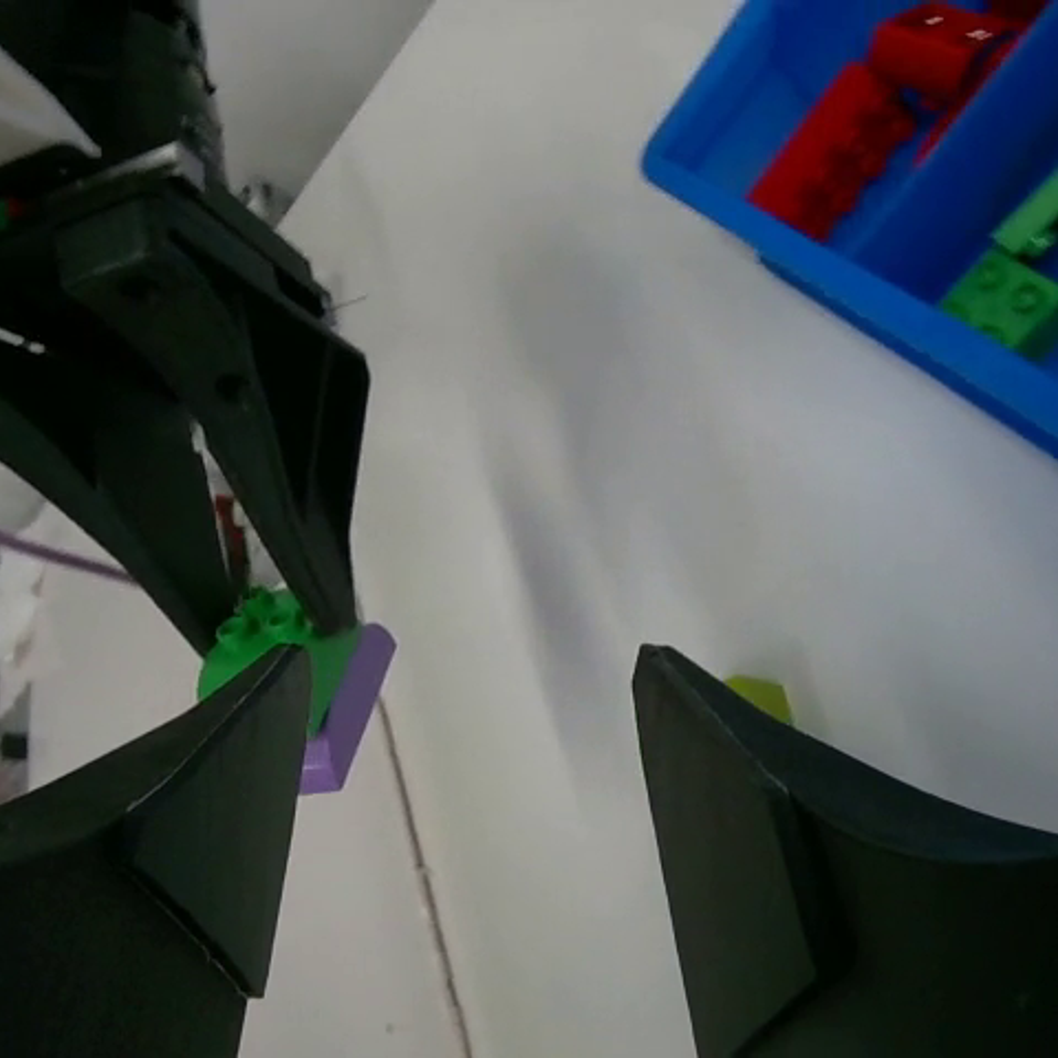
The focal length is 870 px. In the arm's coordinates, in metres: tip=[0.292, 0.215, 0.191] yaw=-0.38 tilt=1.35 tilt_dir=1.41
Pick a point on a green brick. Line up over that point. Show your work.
Green brick: at (1012, 303)
Where the gripper would land: (913, 774)
Offset right in the image ≈ 0.070 m
Offset up in the image ≈ 0.133 m
Image right, in the arm's axes = (cos(yaw), sin(yaw)) = (cos(-0.38), sin(-0.38)) = (0.929, -0.371)
Image up, in the arm's axes = (-sin(yaw), cos(yaw)) = (0.371, 0.929)
Move = offset right × image right + offset up × image up = 0.070 × (0.929, -0.371) + 0.133 × (0.371, 0.929) = (0.114, 0.098) m
New position = tip + move = (0.292, 0.215) + (0.114, 0.098) = (0.406, 0.313) m
Length of the move = √(0.114² + 0.098²) = 0.150 m
Lined up to begin with (within 0.02 m)? 0.150 ≥ 0.02, so no
